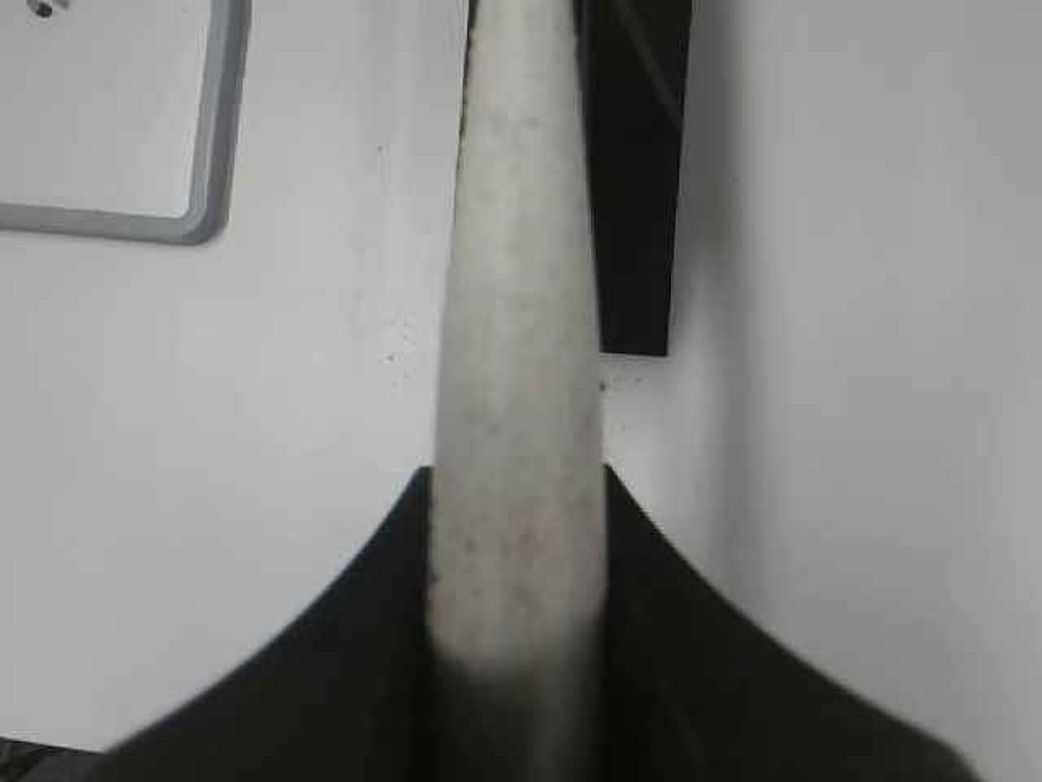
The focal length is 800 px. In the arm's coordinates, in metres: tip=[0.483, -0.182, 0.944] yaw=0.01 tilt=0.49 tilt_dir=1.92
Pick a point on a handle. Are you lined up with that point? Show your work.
Handle: pixel (513, 359)
Where the gripper would land: (516, 528)
Offset right in the picture ≈ 0.006 m
Offset up in the picture ≈ 0.024 m
Picture right, in the arm's axes = (cos(yaw), sin(yaw)) = (cos(0.01), sin(0.01)) = (1.000, 0.010)
Picture up, in the arm's axes = (-sin(yaw), cos(yaw)) = (-0.010, 1.000)
Move = offset right · picture right + offset up · picture up = 0.006 · (1.000, 0.010) + 0.024 · (-0.010, 1.000) = (0.006, 0.024) m
New position = tip + move = (0.483, -0.182) + (0.006, 0.024) = (0.489, -0.158) m
Distance to move = √(0.006² + 0.024²) = 0.025 m
Lined up (within 0.02 m)? 0.025 ≥ 0.02, so no
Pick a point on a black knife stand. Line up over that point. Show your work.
Black knife stand: pixel (639, 178)
Where the gripper would land: (516, 528)
Offset right in the picture ≈ 0.018 m
Offset up in the picture ≈ 0.094 m
Picture right, in the arm's axes = (cos(yaw), sin(yaw)) = (cos(0.01), sin(0.01)) = (1.000, 0.010)
Picture up, in the arm's axes = (-sin(yaw), cos(yaw)) = (-0.010, 1.000)
Move = offset right · picture right + offset up · picture up = 0.018 · (1.000, 0.010) + 0.094 · (-0.010, 1.000) = (0.017, 0.094) m
New position = tip + move = (0.483, -0.182) + (0.017, 0.094) = (0.500, -0.088) m
Distance to move = √(0.017² + 0.094²) = 0.096 m
Lined up already (within 0.02 m)? 0.096 ≥ 0.02, so no
